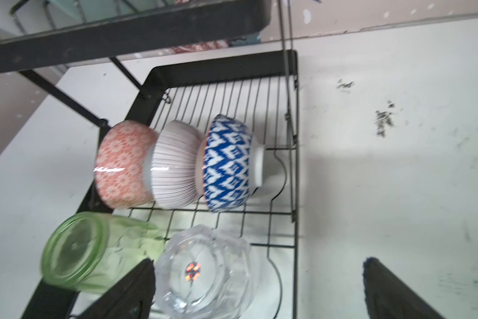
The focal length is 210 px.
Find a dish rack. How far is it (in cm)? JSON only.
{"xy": [245, 87], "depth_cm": 40.4}
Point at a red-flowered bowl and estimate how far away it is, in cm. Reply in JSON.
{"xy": [128, 140], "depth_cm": 25.9}
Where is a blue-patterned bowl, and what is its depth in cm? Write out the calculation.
Location: (232, 161)
Edge pixels: (232, 118), (232, 208)
Apparent size = 208 - 118 = 90 px
Actual size ≈ 9.7 cm
Distance from the camera = focal length × actual size / apparent size = 210 × 9.7 / 90 = 22.6 cm
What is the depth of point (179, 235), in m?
0.19
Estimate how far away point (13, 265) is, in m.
0.34
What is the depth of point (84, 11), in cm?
11.5
